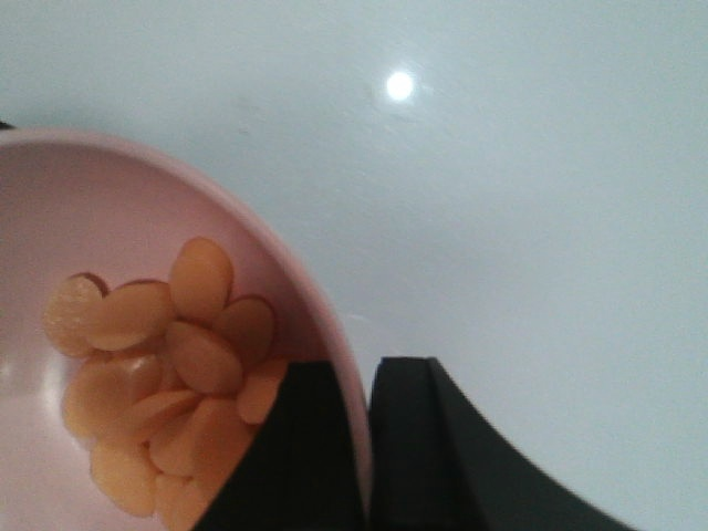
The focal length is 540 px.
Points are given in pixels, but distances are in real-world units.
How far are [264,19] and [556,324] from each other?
0.786ft

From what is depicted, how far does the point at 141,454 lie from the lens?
6.02 inches

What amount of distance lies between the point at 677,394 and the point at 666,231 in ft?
0.26

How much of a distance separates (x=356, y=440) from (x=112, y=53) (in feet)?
1.06

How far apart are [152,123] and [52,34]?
0.312 feet

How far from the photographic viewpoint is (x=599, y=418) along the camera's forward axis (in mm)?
259

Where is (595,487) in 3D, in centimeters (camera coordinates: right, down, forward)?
(11.3, 10.8, 25.4)

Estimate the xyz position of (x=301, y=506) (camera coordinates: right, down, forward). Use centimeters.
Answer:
(-0.7, 3.5, 7.5)

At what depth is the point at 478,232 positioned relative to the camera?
0.28m

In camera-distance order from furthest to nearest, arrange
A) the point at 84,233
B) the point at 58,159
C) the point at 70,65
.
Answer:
1. the point at 70,65
2. the point at 84,233
3. the point at 58,159

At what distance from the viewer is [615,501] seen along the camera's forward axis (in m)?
0.25

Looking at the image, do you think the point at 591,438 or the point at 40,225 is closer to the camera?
the point at 40,225

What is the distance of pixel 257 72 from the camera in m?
0.32

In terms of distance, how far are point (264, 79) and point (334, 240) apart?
107 millimetres

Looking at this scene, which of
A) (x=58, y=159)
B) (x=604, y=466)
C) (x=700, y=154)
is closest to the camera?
(x=58, y=159)

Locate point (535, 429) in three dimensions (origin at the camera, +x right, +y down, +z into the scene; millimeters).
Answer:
(88, 84, 261)

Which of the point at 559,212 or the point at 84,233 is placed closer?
the point at 84,233

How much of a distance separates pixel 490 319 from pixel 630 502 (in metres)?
0.10

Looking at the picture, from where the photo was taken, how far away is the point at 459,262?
0.28m

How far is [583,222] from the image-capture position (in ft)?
0.92

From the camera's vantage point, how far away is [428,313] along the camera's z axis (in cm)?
27.9

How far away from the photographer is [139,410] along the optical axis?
6.00 inches

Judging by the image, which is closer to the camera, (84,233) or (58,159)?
(58,159)
